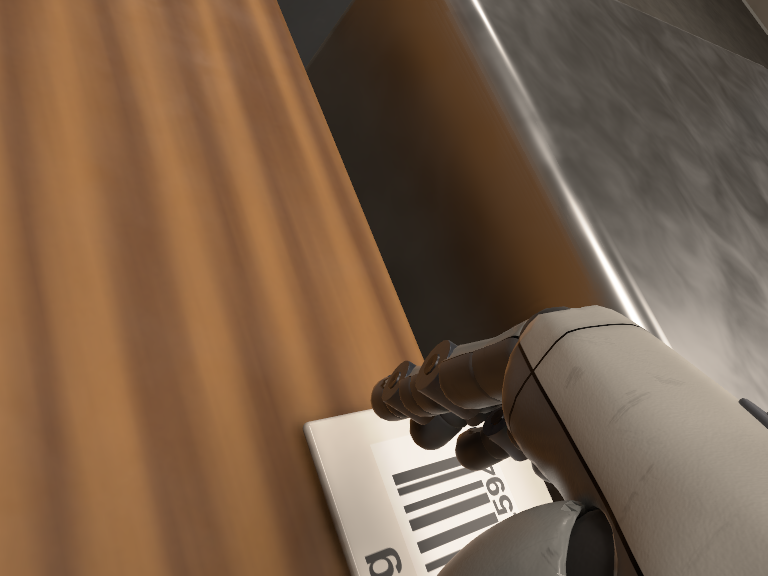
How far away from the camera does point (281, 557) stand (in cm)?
27.9

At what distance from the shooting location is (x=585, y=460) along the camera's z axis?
0.101 m

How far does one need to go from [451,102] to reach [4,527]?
381mm

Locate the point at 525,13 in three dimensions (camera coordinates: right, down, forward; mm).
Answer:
(109, -212, 531)

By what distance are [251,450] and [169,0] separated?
280mm

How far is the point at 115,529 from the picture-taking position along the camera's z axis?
249 millimetres

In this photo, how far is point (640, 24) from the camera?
70.1 centimetres

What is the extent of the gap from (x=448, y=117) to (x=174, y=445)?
31.5cm

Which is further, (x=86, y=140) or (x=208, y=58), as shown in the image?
(x=208, y=58)

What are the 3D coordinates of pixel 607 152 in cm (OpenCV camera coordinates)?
(15.8, -9.6, 48.6)

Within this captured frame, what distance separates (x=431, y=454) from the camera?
1.130ft

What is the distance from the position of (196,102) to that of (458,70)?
19.4 centimetres

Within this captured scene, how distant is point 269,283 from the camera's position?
13.69 inches

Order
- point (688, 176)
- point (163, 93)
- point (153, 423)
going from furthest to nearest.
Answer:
point (688, 176), point (163, 93), point (153, 423)

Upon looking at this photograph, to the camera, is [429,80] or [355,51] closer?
[429,80]

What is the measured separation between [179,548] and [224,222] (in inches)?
6.34

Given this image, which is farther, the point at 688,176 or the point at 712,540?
the point at 688,176

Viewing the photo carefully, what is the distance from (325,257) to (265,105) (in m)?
0.108

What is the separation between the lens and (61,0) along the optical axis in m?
0.363

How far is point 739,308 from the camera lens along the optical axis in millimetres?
482

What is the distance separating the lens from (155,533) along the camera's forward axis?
0.839 ft

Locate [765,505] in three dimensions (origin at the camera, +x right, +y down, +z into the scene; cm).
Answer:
(4.2, 2.4, 7.6)

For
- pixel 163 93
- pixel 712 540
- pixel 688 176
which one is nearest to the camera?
pixel 712 540
